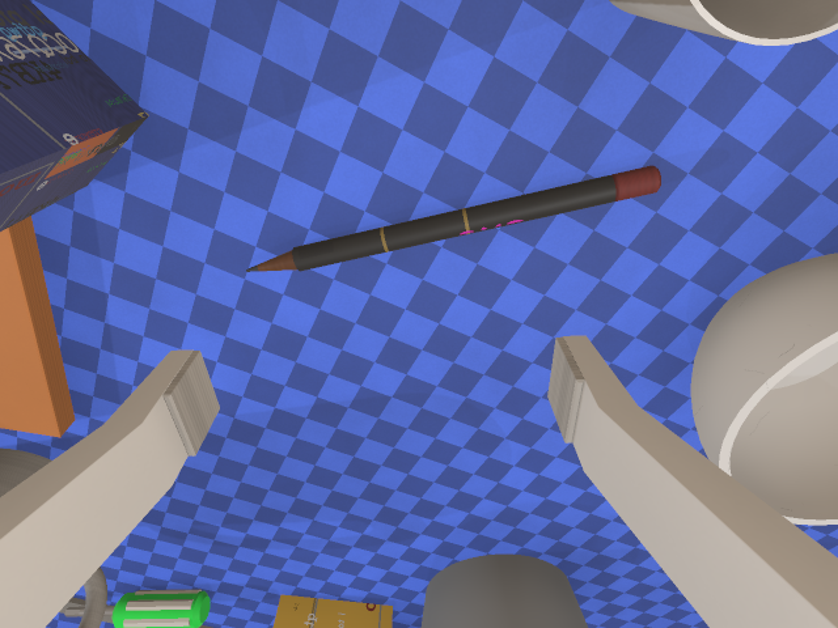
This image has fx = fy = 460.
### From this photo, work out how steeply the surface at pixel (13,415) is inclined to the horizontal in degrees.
0 degrees.

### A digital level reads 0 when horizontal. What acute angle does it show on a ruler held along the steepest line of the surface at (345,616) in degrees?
90 degrees.

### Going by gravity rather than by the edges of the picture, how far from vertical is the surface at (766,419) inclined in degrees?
32 degrees.

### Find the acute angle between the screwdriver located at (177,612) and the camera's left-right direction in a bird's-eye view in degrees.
2 degrees.

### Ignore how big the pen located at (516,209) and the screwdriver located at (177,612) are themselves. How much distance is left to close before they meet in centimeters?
25 cm.

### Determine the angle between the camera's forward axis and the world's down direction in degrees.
33 degrees.

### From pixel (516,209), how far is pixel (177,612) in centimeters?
33 cm.

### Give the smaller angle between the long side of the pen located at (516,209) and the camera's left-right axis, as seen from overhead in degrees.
14 degrees.

